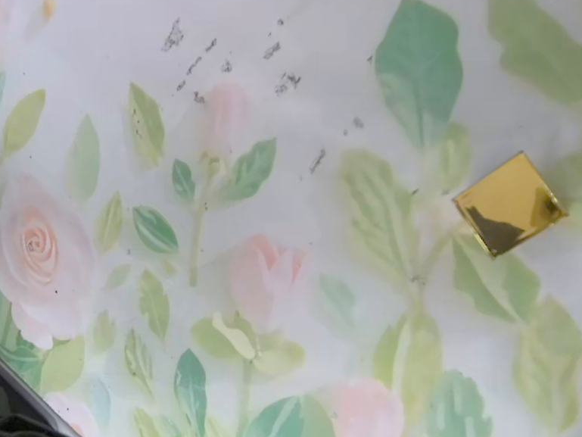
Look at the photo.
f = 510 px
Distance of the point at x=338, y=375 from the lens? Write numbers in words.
Twenty-four centimetres
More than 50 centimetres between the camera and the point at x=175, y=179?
No
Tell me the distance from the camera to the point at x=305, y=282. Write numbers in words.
Twenty-five centimetres
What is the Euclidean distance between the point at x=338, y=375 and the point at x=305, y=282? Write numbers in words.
Four centimetres
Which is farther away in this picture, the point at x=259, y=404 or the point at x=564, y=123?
The point at x=259, y=404
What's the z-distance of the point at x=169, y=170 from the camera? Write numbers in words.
Twenty-eight centimetres
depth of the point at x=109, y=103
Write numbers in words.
Twenty-nine centimetres
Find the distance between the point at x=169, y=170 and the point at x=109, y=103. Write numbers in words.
Six centimetres
